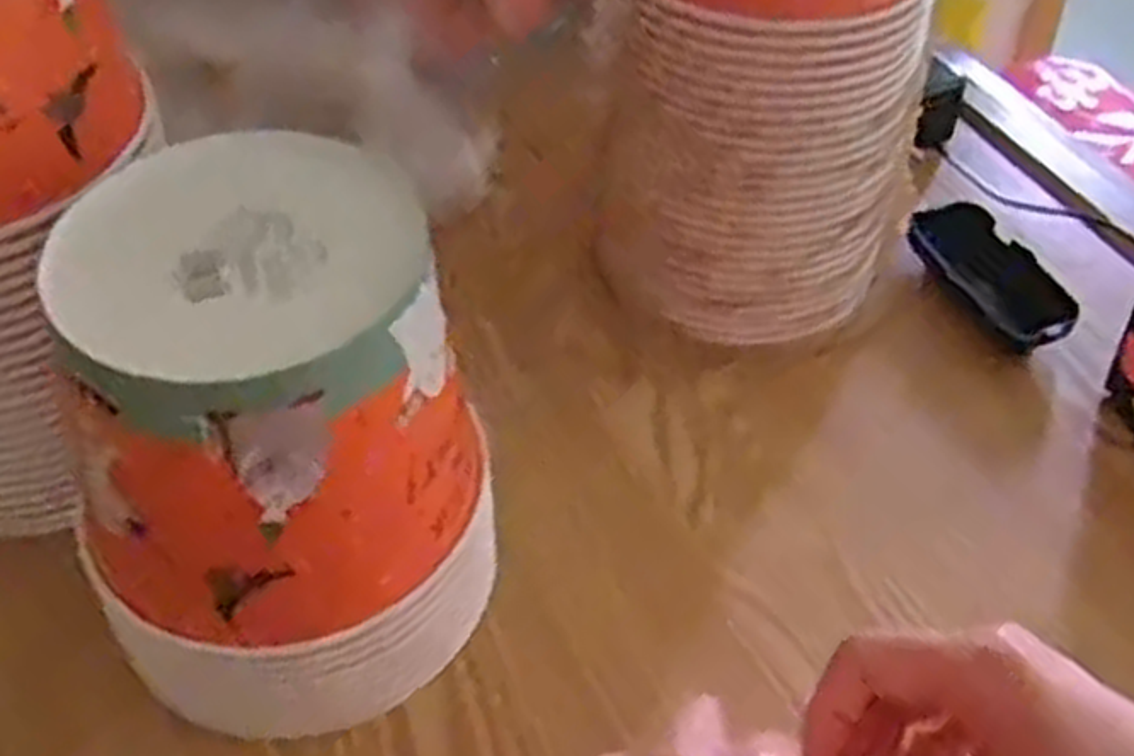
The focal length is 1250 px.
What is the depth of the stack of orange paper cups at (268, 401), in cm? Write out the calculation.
Endpoints: (264, 133), (264, 741)
Real size: about 24.0 cm
Apparent size = 741 - 133 = 608 px
Depth = focal length * real size / apparent size = 1250 * 24.0 / 608 = 49.3 cm
